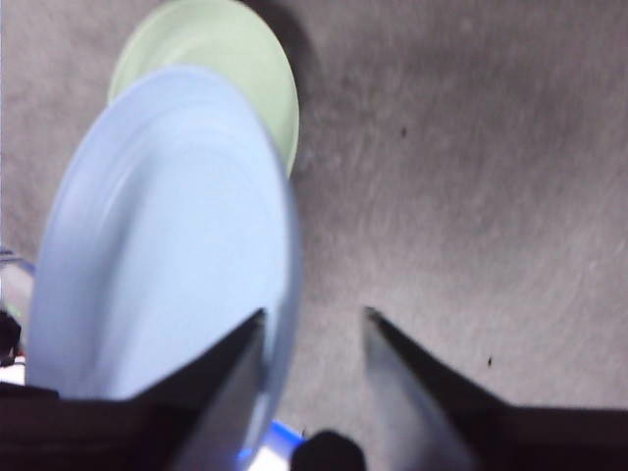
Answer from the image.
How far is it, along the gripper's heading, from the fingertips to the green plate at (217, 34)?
The forward distance from the fingertips along the gripper's pointing direction to the green plate at (217, 34) is 28.9 centimeters.
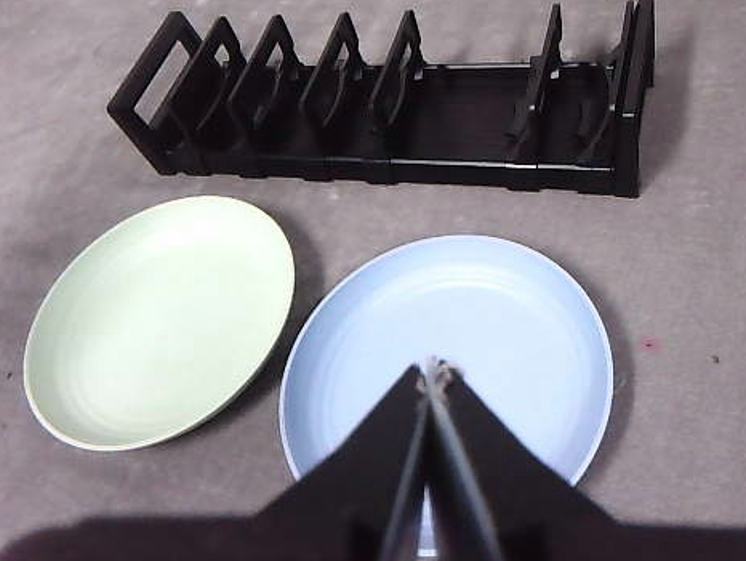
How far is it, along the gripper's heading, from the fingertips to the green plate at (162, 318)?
The forward distance from the fingertips along the gripper's pointing direction to the green plate at (162, 318) is 35.9 centimeters.
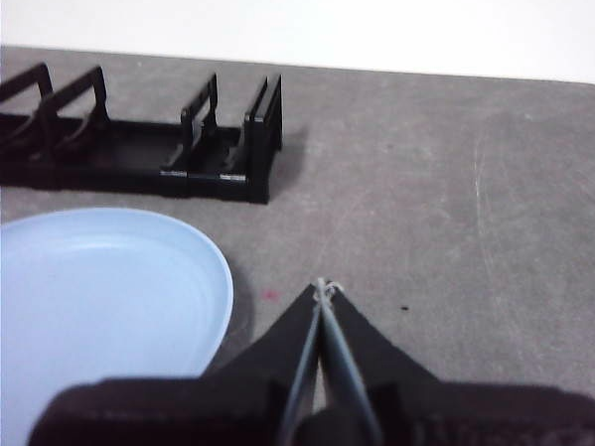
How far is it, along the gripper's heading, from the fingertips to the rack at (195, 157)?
The forward distance from the fingertips along the gripper's pointing direction to the rack at (195, 157) is 28.7 centimeters.
